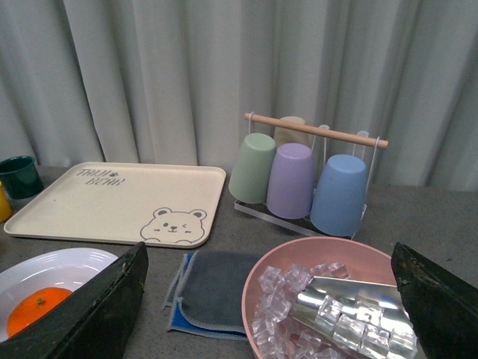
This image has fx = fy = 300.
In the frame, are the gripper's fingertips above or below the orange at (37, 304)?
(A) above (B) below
(A) above
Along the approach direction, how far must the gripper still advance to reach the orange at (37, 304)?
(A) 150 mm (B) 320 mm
(A) 150 mm
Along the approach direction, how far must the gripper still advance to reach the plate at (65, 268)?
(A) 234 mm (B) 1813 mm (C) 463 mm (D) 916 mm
(A) 234 mm
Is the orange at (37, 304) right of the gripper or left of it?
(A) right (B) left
(B) left
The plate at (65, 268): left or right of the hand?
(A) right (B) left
(B) left
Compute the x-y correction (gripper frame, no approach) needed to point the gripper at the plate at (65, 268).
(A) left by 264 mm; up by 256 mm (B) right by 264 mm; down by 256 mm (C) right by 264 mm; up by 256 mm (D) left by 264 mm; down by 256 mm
(D) left by 264 mm; down by 256 mm
